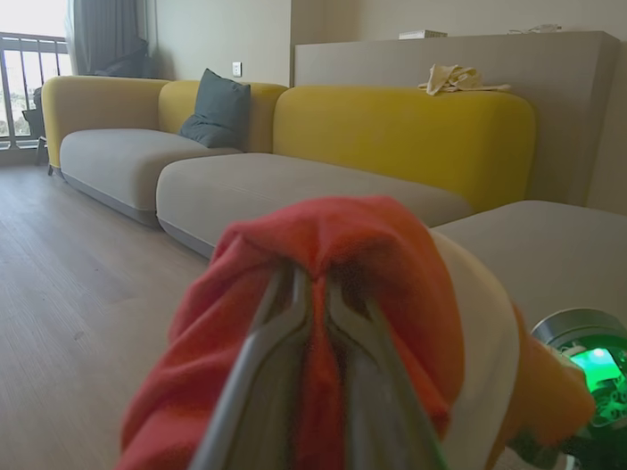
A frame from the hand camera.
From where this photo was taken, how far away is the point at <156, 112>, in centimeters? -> 255.7 centimeters
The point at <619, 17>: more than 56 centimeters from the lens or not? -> yes
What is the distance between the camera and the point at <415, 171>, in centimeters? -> 141.4 centimeters
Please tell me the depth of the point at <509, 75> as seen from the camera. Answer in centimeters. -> 136.8 centimeters
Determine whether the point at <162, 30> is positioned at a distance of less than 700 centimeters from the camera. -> yes
